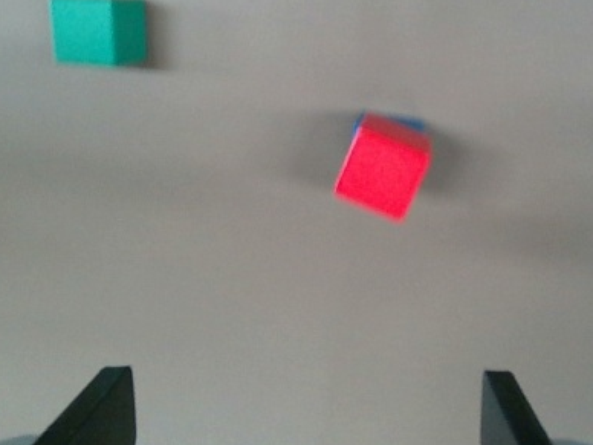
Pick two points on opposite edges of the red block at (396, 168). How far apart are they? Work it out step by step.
Actual size: about 5.3 cm
Edges: (348, 150), (424, 178)
Apparent size = sqrt((424 - 348)^2 + (178 - 150)^2) = 81 px
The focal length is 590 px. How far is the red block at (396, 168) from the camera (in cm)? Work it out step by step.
Distance = focal length * actual size / apparent size = 590 * 5.3 / 81 = 38.6 cm
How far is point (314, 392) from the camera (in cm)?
54.7
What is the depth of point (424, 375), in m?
0.527
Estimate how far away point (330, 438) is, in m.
0.559
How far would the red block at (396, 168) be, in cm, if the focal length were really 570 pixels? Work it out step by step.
Distance = focal length * actual size / apparent size = 570 * 5.3 / 81 = 37.3 cm
